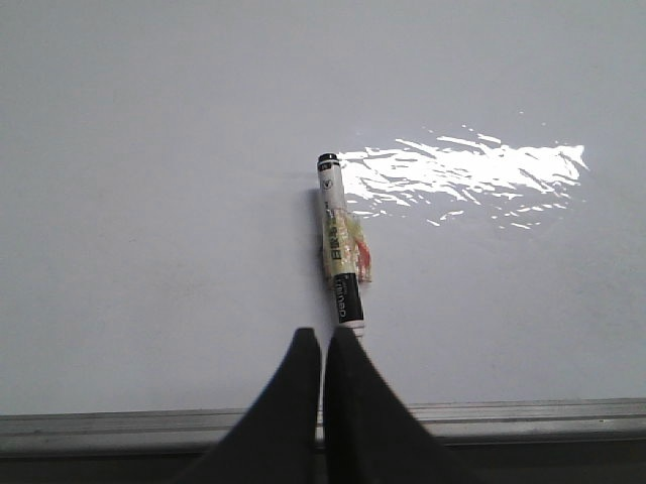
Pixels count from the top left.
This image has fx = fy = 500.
- the whiteboard at (151,151) distance from viewpoint (inches): 14
- the white marker at (340,242) z distance from camera (inches): 12
- measured depth of the point at (173,408) (inches): 11
- nearer to lens (the point at (486,117) / the point at (399,419)): point at (399,419)
- depth of the point at (515,203) (inches): 14
- depth to the point at (410,426) (inches): 3
